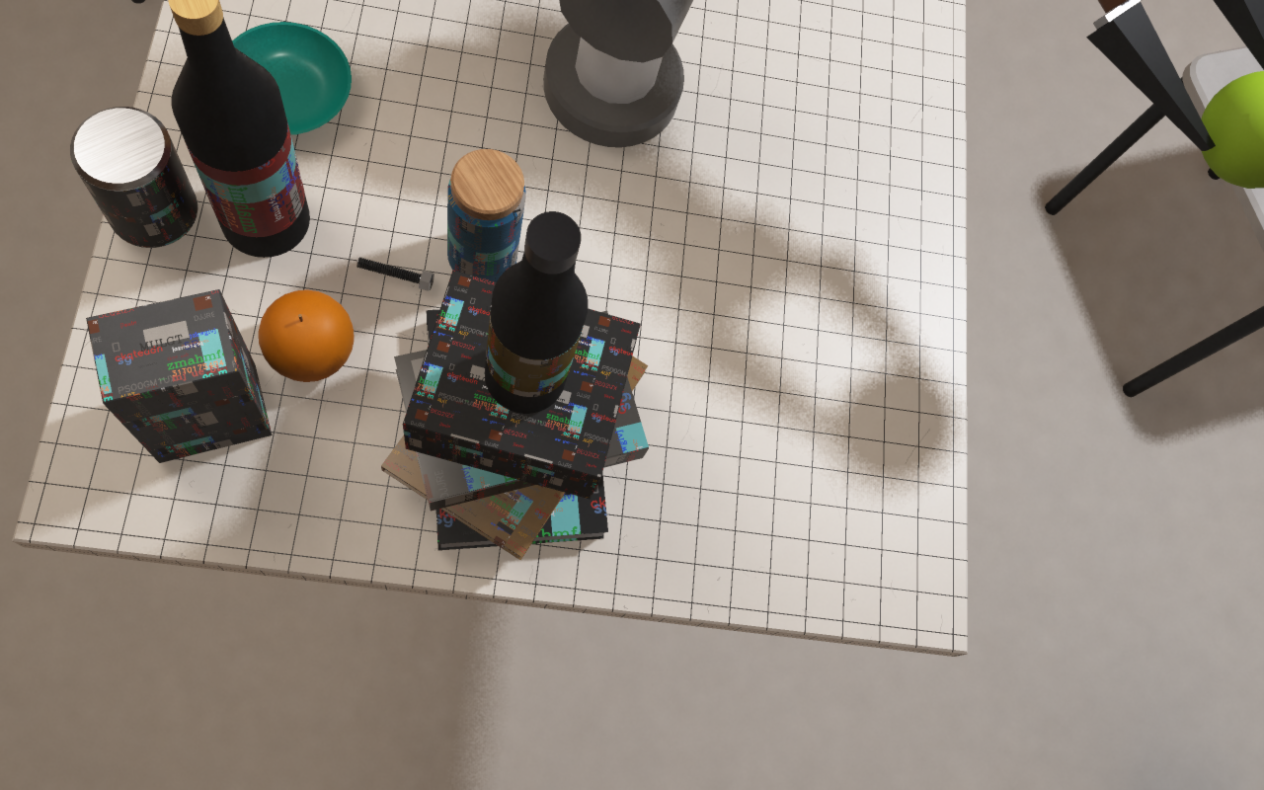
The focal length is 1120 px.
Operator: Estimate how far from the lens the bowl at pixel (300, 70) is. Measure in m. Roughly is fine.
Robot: 1.03 m
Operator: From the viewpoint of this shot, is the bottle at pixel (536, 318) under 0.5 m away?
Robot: no
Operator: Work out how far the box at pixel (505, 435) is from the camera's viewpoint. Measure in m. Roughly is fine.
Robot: 0.81 m
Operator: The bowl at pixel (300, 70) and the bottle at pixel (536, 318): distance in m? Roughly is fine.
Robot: 0.51 m
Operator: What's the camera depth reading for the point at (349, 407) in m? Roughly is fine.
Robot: 0.95 m
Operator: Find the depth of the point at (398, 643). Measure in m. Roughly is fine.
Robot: 1.73 m
